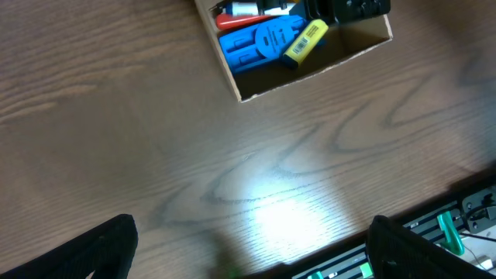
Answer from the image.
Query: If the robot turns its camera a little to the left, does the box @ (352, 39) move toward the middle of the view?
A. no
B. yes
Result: A
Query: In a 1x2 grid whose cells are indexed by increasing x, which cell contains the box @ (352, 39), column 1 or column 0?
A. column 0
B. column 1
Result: B
